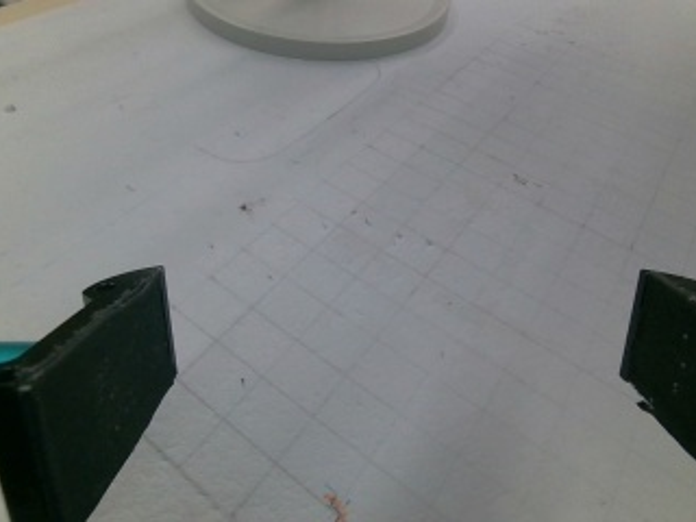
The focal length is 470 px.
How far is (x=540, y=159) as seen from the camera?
26.8cm

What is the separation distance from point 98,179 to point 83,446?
0.651 feet

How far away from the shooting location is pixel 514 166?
262 mm

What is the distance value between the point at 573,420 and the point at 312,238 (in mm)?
128

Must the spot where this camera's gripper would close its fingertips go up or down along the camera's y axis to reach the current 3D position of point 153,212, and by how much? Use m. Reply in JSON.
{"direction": "up", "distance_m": 0.030}

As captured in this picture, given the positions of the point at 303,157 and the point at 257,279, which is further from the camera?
the point at 303,157

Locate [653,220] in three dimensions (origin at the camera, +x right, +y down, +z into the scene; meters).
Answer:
(0.159, -0.021, 0.243)

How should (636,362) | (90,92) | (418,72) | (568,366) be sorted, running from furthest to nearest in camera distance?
(418,72) → (90,92) → (568,366) → (636,362)

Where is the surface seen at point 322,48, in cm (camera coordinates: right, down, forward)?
(-1.7, -14.1, 31.3)

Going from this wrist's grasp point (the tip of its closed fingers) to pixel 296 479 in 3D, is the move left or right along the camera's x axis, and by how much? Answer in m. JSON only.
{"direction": "left", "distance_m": 0.027}

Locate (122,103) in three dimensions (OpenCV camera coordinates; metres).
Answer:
(-0.130, -0.091, 0.271)

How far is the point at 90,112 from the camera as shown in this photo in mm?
264

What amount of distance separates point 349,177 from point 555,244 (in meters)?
0.107

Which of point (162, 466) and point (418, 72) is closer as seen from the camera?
point (162, 466)

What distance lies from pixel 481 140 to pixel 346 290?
0.448 ft

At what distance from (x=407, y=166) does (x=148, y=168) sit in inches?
5.26

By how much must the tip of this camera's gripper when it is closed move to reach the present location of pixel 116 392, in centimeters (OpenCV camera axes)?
(-4.6, 1.3, -4.1)

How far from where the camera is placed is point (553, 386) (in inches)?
7.02

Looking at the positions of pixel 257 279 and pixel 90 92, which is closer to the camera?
pixel 257 279

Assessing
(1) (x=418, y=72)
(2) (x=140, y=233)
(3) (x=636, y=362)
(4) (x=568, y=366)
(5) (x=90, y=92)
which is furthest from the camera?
(1) (x=418, y=72)

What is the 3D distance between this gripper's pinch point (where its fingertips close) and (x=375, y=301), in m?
0.084

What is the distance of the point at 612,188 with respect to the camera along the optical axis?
0.844ft

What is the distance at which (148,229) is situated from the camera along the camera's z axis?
0.212 m

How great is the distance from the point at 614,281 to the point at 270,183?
0.169 metres

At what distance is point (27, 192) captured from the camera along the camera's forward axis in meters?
0.221

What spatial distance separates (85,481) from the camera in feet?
0.211

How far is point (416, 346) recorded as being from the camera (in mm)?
185
